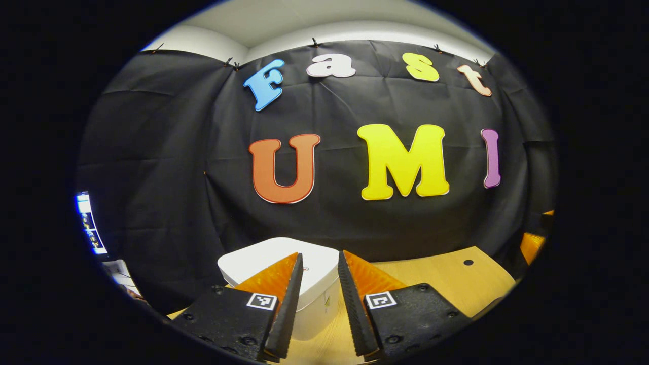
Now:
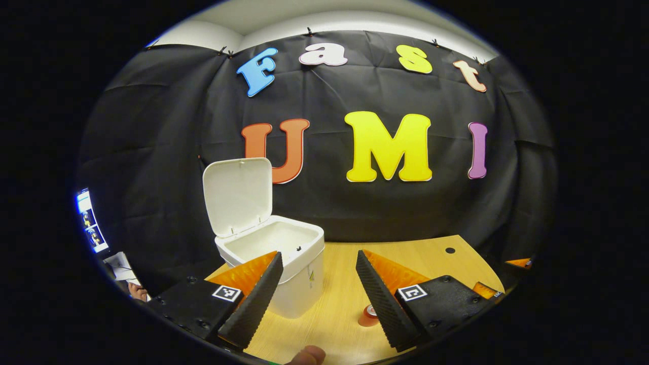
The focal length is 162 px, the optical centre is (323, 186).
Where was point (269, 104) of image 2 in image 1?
[277, 119]
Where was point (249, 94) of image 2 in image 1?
[257, 108]
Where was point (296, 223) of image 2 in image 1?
[309, 245]
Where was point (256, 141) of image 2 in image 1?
[264, 158]
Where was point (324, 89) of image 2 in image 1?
[334, 102]
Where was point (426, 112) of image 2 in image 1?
[439, 122]
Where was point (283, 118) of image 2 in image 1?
[292, 134]
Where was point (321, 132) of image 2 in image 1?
[333, 147]
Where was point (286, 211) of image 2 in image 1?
[297, 233]
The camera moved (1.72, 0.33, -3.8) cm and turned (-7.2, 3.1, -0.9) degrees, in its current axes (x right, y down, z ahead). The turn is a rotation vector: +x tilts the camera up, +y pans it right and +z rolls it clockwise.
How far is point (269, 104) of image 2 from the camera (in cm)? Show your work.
In image 1: (277, 119)
Lens distortion: too large to triangulate
Depth ~ 59.6 cm
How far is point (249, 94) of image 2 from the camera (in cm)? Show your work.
In image 1: (257, 108)
Lens distortion: too large to triangulate
Depth ~ 59.5 cm
